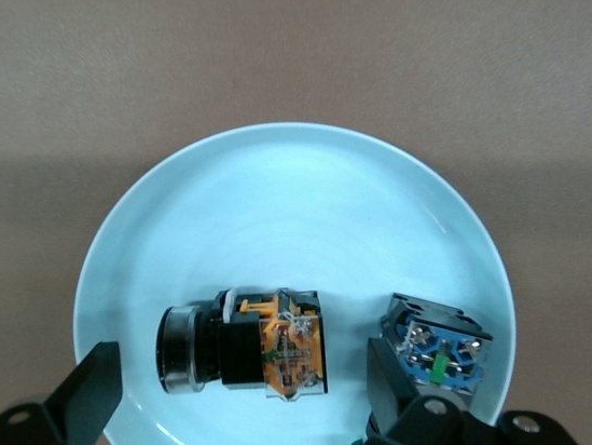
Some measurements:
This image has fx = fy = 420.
Query: Am I, at my fingertips, closer than 3.1 centimeters to the blue plate at (280,186)?
Result: No.
Query: Give me the side offset to the orange switch at (249,354), measured from the fingertips.
Result: 0.1 centimeters to the right.
